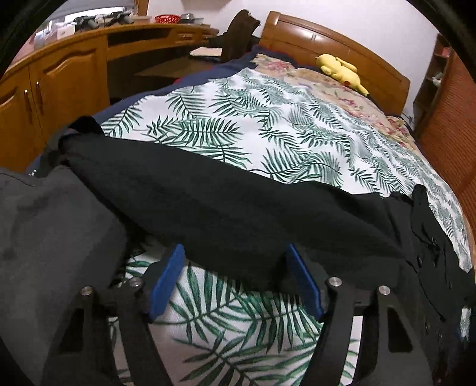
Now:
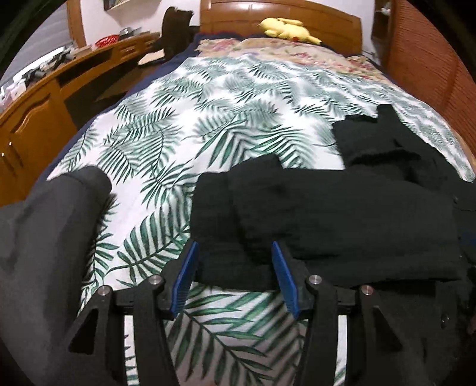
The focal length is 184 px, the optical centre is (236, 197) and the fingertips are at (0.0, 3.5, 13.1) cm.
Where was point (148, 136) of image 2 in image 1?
[206, 147]
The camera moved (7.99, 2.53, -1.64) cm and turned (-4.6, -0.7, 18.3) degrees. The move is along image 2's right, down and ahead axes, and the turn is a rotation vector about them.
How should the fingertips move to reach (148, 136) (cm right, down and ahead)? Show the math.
In image 1: (206, 147)
Lens distortion: too large to triangulate
Depth ≈ 26.0 cm
Right of the camera ≈ -14.2 cm
Down from the camera ≈ -9.8 cm
From the fingertips = (right, down, depth) - fingertips = (-14.2, -9.8, 26.0) - (0.0, 3.5, 13.1) = (-14.2, -13.3, 12.9) cm
Between the fingers? no
